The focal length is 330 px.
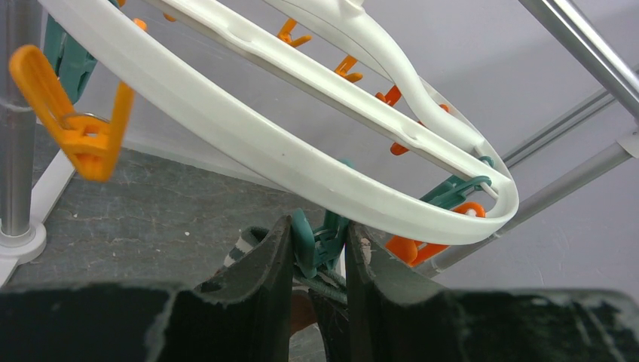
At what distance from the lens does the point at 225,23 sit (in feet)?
0.48

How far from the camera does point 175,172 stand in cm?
61.4

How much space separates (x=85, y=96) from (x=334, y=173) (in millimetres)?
595

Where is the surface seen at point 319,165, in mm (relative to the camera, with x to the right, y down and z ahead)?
(-1, -5, 96)

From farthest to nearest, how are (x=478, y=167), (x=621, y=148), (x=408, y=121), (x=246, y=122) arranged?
(x=621, y=148), (x=478, y=167), (x=408, y=121), (x=246, y=122)

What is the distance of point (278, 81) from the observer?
56.5cm

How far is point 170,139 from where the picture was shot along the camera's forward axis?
0.62 meters

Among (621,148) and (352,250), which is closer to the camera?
(352,250)

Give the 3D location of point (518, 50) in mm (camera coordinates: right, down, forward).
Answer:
(357, -242, 595)

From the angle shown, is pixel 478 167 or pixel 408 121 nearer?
pixel 408 121

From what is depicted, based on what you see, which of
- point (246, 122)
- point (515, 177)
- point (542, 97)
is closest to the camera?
point (246, 122)

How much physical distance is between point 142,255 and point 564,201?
2.726 feet

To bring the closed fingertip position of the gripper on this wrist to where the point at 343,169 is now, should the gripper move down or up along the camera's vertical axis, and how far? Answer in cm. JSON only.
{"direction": "up", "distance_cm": 2.2}

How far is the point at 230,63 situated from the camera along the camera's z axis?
527 mm

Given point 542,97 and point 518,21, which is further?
point 542,97

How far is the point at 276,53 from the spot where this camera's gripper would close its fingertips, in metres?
0.08

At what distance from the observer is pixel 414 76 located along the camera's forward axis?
0.799 feet

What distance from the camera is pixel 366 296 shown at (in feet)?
0.24

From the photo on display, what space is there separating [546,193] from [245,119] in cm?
38.6

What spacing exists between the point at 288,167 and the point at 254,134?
0.044ft

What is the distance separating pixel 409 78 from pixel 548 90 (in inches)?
24.09

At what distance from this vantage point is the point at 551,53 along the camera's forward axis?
2.001 ft

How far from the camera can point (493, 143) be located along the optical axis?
78.7 cm

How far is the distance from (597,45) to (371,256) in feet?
0.87

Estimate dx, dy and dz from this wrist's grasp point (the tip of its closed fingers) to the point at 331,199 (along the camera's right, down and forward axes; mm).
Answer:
(4, -13, -48)

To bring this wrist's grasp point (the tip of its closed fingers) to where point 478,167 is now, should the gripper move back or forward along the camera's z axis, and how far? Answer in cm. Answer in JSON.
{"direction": "forward", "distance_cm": 6.3}

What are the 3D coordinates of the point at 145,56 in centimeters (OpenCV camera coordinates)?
(-4.8, -3.3, 8.6)
